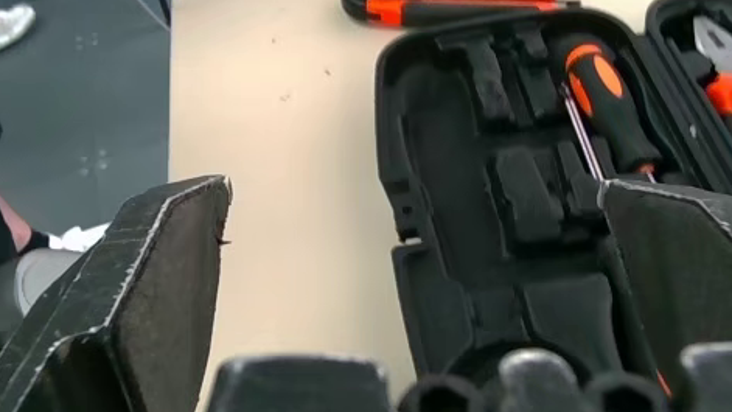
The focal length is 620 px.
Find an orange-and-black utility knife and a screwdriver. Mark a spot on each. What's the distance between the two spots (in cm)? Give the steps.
Orange-and-black utility knife: at (389, 2), depth: about 38.0 cm
Screwdriver: at (606, 103), depth: about 29.8 cm
Offset across the image: about 12.5 cm
Depth offset = 38.0 - 29.8 = 8.2 cm
Straight-line distance = sqrt(offset across the image^2 + depth offset^2) = sqrt(12.5^2 + 8.2^2) = 14.9 cm
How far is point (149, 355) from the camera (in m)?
0.065
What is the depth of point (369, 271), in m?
0.282
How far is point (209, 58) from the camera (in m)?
0.388
